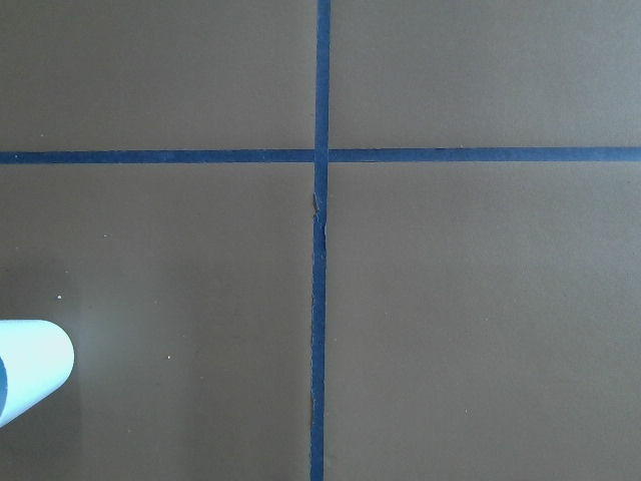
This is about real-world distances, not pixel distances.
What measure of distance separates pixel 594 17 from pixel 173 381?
0.416 m

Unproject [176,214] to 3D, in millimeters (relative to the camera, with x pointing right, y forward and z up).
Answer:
(-112, 359, 19)

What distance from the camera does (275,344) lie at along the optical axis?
352 mm

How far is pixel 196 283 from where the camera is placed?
35.8 centimetres

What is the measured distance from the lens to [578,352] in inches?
13.21

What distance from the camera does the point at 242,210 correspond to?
1.167 ft

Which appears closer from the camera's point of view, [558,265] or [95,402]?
[558,265]

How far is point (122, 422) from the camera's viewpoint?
0.361 meters

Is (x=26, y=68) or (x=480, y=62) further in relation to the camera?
(x=26, y=68)

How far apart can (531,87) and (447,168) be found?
85mm

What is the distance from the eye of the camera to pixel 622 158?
1.098 feet

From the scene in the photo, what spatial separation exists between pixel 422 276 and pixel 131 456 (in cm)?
26.4

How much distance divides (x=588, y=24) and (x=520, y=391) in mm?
273

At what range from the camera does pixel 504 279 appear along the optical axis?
34.0cm

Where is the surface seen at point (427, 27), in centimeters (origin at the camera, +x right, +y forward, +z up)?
(7.9, 34.7, 15.8)

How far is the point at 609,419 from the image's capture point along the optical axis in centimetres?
33.3

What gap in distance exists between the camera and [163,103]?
0.361 m

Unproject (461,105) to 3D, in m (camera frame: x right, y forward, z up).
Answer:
(0.104, 0.344, 0.099)

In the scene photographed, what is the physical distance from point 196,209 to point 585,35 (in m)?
0.317

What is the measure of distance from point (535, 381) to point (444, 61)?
0.245m

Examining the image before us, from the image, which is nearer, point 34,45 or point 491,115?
point 491,115
